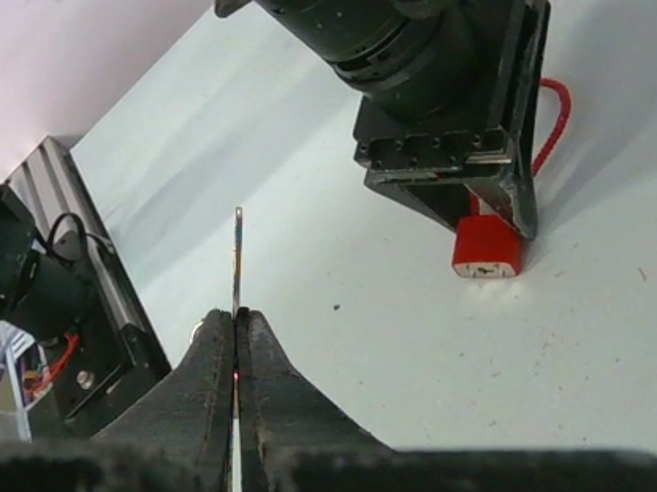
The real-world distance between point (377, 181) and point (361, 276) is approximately 9.6 centimeters.
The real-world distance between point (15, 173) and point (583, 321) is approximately 67.1 centimeters.
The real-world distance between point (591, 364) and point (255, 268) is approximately 23.4 centimeters.
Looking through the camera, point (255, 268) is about 48.7 centimeters away.
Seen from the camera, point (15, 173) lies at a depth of 77.9 centimeters.
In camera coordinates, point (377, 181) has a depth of 35.4 centimeters.
